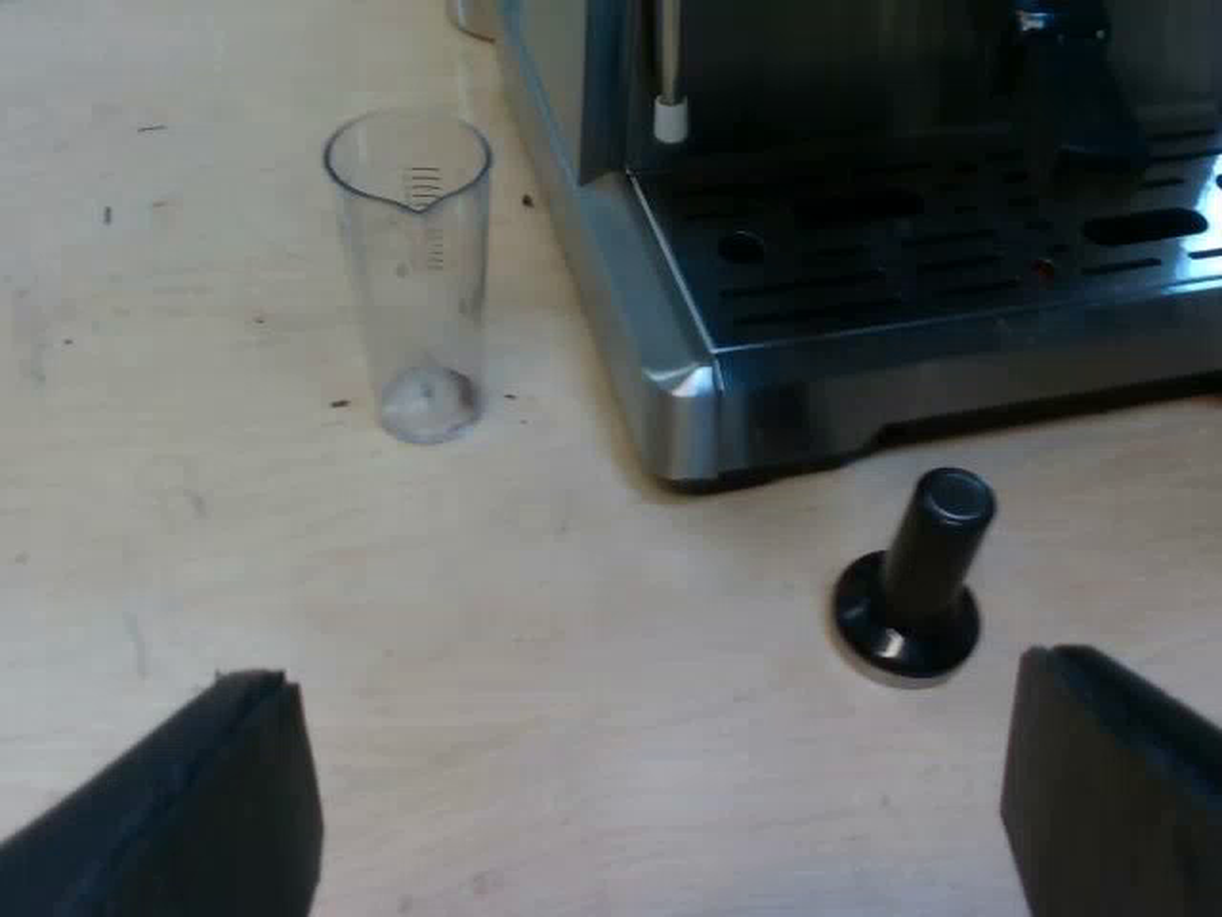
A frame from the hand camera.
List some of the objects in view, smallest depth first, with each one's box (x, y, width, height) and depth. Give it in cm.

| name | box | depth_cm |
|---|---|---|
| black coffee tamper | [834, 468, 163, 214] | 37.6 |
| clear plastic measuring cup | [325, 111, 168, 332] | 39.4 |
| silver espresso machine | [498, 0, 724, 487] | 44.9 |

